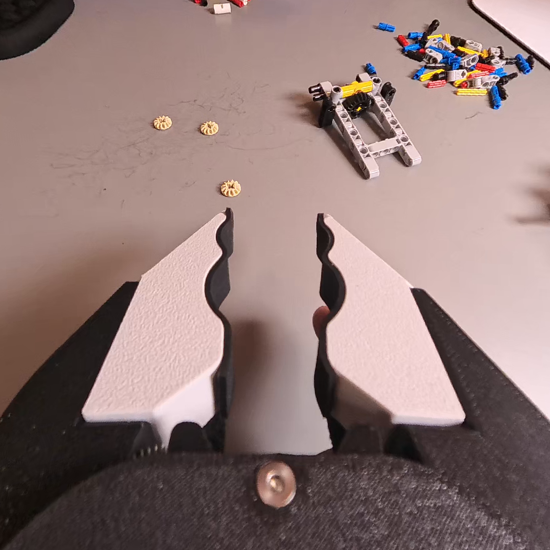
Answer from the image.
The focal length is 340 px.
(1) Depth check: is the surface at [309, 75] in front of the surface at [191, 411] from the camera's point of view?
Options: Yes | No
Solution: No
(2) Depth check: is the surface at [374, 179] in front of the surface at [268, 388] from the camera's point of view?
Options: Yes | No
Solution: No
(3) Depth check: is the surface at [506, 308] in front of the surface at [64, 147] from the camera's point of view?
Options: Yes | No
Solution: Yes
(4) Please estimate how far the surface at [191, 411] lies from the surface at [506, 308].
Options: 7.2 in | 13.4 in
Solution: 7.2 in
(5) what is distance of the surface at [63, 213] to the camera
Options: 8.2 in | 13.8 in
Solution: 8.2 in
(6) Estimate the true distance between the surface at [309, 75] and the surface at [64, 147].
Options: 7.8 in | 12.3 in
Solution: 7.8 in
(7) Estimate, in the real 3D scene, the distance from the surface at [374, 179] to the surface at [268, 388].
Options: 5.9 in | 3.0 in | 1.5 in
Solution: 5.9 in
